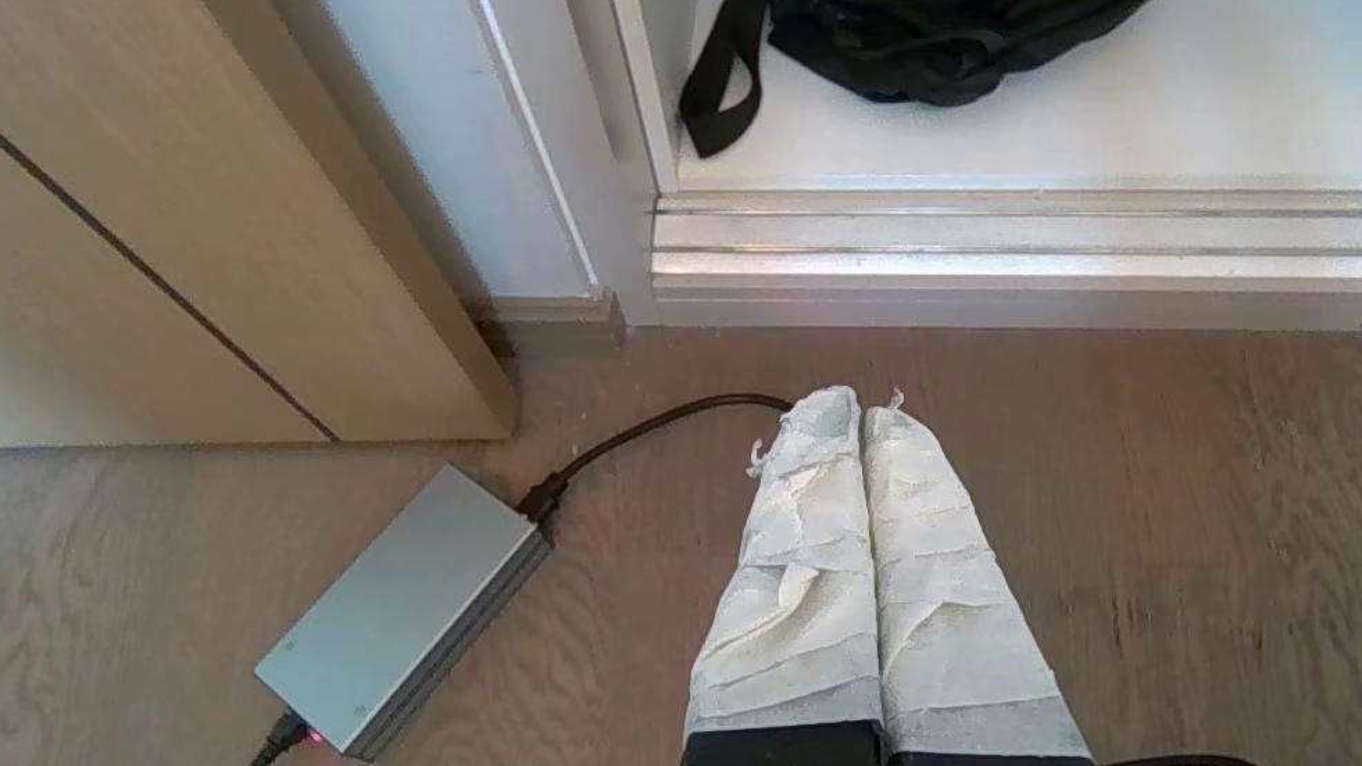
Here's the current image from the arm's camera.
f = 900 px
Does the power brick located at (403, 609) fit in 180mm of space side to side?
Yes.
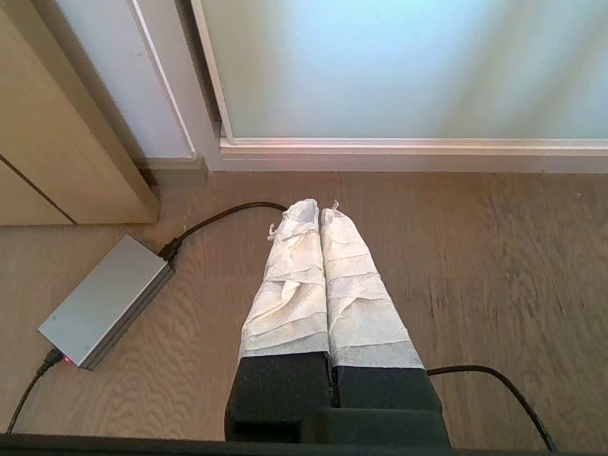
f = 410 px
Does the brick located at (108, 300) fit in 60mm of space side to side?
No.
